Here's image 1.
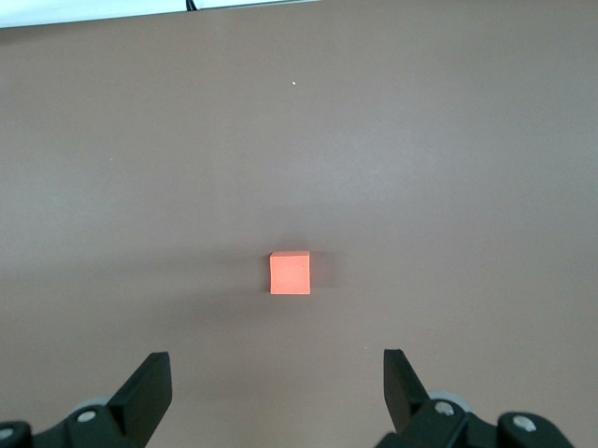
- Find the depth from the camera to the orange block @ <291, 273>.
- 0.559m
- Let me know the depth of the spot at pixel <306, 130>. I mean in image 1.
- 0.606m
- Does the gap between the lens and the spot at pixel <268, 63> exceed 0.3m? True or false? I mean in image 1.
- true
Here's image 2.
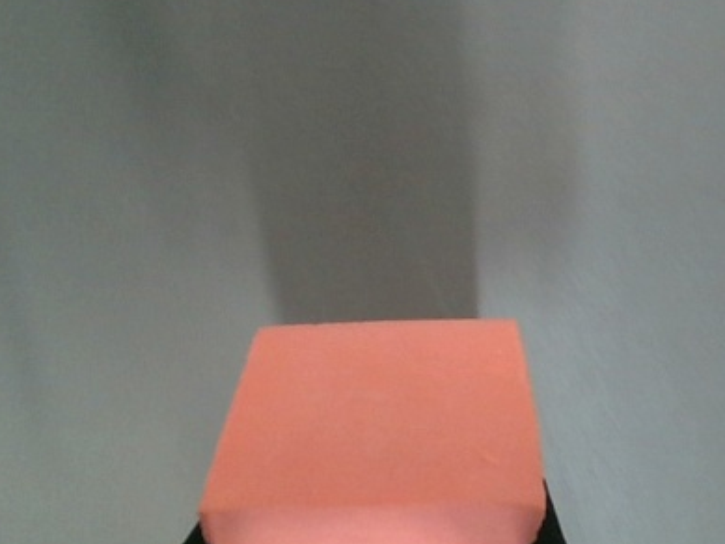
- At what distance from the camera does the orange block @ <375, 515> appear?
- 0.125m
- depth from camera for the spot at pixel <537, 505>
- 0.122m
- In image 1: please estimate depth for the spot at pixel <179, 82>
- 0.607m
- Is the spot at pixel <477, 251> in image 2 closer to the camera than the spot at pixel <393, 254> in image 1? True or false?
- true
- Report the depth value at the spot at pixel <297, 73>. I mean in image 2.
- 0.228m
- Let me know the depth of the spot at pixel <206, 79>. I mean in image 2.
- 0.233m
